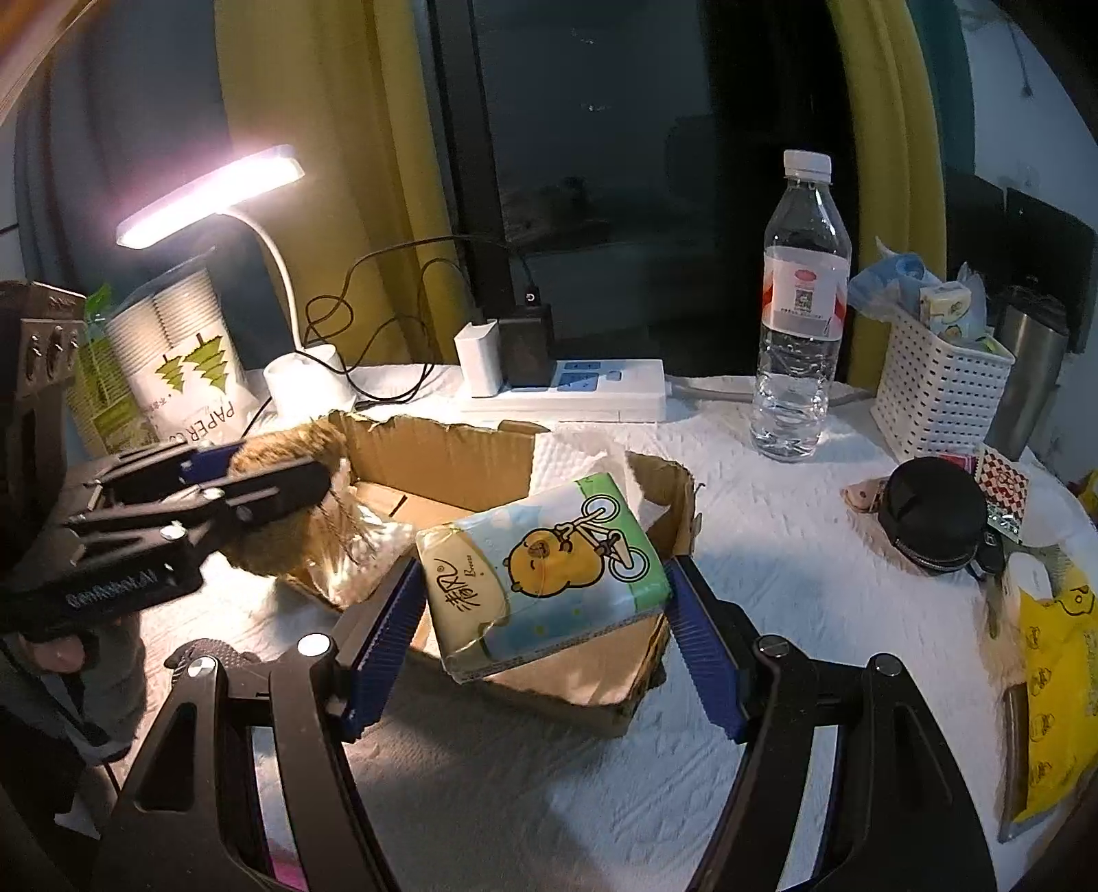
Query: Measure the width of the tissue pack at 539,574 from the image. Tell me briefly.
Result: About 2.4 in across.
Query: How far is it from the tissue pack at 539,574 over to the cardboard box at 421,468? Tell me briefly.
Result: 7.8 in or so.
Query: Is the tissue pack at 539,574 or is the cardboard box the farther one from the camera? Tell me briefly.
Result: The cardboard box, it's more distant.
